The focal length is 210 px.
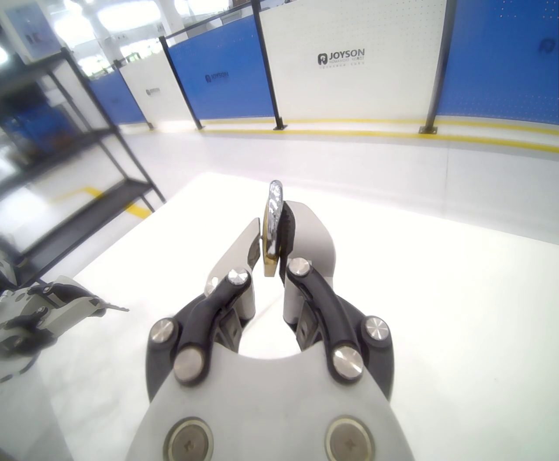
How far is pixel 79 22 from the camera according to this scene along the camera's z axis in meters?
2.98

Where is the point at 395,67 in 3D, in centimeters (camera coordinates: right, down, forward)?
(93.6, -120.6, 155.6)

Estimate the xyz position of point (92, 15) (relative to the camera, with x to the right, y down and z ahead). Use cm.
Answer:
(-302.7, -344.8, 305.8)

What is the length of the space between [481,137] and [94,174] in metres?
4.15

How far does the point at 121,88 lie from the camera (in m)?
3.27

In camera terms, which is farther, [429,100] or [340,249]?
[429,100]

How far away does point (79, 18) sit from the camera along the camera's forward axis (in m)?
2.95

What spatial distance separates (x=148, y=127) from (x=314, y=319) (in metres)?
4.78

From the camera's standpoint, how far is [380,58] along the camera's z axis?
1566 mm

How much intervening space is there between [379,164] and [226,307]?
1.72 meters

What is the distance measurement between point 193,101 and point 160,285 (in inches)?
128.53

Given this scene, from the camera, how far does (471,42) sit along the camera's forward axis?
1.22m

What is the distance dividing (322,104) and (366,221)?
205.8 cm

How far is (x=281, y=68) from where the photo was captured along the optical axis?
6.661ft

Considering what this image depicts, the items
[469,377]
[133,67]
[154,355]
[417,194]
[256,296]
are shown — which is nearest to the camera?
[154,355]

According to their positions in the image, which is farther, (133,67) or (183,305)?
(133,67)

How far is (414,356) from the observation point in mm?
243

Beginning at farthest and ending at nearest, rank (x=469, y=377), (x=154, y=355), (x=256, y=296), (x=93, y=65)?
(x=93, y=65) → (x=256, y=296) → (x=469, y=377) → (x=154, y=355)

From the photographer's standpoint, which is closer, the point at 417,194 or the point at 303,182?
the point at 417,194

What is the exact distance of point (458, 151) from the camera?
1.41m

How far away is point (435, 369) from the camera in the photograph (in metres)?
0.23

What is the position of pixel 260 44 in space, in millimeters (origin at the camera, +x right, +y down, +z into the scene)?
(-138, -1714, 1952)

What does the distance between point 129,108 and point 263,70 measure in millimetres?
2840
